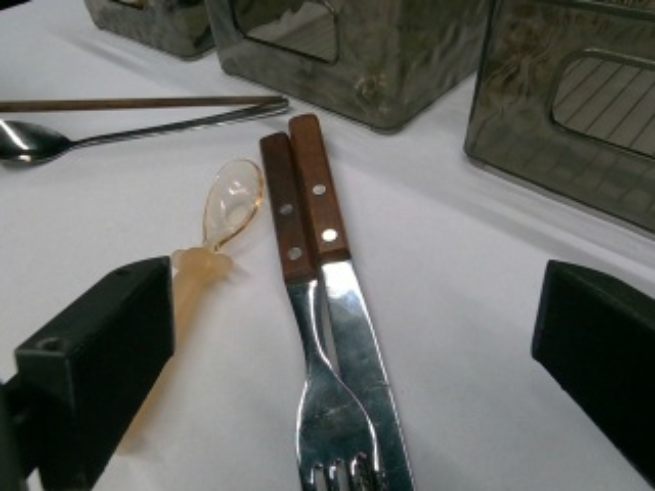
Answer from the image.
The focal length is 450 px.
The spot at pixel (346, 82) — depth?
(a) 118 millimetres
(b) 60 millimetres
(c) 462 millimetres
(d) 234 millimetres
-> d
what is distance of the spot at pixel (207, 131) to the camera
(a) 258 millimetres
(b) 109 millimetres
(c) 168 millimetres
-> a
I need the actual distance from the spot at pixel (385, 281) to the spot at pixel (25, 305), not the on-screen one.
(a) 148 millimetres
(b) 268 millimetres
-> a
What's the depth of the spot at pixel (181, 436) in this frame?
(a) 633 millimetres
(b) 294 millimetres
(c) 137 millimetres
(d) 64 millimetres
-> c
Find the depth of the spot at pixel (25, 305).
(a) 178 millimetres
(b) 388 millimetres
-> a
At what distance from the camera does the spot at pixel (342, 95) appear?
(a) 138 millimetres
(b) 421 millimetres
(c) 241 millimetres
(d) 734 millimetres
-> c
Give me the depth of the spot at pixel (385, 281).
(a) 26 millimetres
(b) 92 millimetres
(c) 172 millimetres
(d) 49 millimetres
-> c
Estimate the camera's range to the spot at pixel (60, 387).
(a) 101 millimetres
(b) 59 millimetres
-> b
